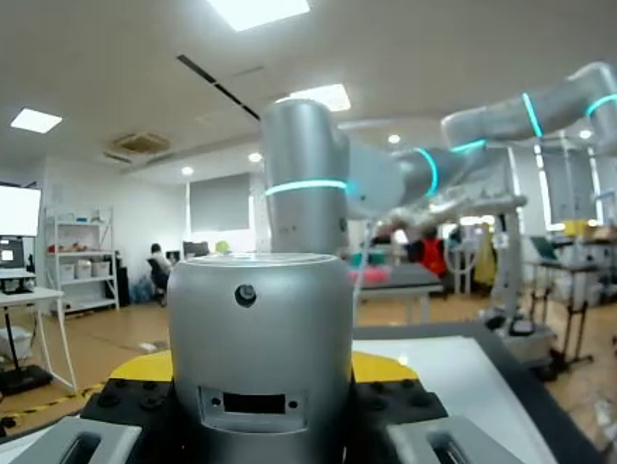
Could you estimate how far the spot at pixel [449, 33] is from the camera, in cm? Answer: 194.4cm
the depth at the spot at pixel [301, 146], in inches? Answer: 12.9in
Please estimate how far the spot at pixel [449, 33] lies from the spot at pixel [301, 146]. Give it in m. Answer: 2.606m
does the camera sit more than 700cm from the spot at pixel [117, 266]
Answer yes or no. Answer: no
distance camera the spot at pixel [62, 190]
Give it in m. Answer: 3.565m
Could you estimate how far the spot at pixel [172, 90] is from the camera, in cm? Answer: 257.6cm
